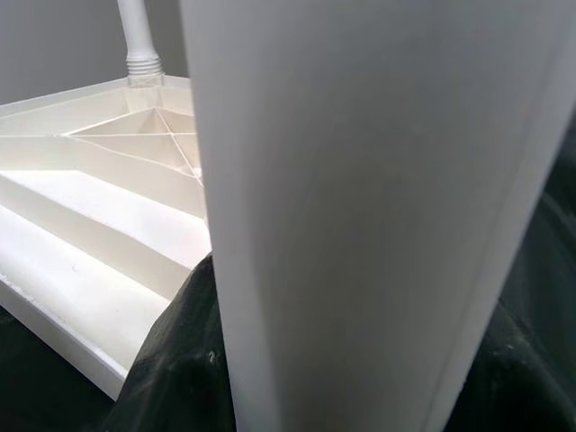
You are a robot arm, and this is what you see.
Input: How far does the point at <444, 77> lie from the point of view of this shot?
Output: 4.3 cm
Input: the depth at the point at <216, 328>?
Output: 6.0 cm
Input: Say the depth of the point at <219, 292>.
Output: 6.1 cm
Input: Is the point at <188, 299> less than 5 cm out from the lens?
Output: no
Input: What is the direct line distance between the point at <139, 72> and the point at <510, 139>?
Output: 52.0 cm
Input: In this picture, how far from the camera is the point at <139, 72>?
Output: 48.3 cm
